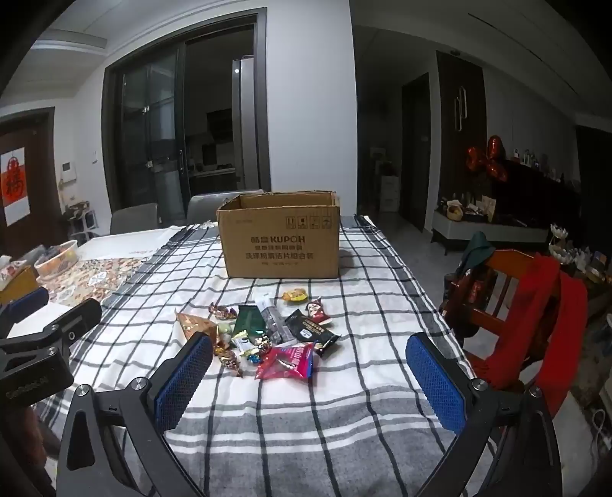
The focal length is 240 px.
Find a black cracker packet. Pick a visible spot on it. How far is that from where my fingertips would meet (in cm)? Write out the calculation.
Where the fingertips would meet: at (311, 328), depth ≈ 12.9 cm
Black cracker packet: at (300, 325), depth ≈ 33.9 cm
Forward = object depth - fingertip depth = 33.9 - 12.9 = 21.0 cm
Right of the fingertips ≈ -1.4 cm
Down from the fingertips ≈ 5.4 cm
Total distance = √(forward² + right² + down²) = √(21.0² + (-1.4)² + 5.4²) = 21.7 cm
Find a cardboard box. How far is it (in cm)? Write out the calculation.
Pixel: (272, 235)
Edges: (220, 236), (339, 234)
Size in pixels = √((339 - 220)² + (236 - 234)²) = 119 px
Real size ≈ 22.9 cm
Distance from the camera = focal length · real size / size in pixels = 240 · 22.9 / 119 = 46.2 cm
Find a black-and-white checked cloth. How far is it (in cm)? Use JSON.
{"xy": [360, 428], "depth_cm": 19.6}
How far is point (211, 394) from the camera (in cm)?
23.9
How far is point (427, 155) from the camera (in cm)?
241.6
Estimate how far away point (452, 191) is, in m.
2.213
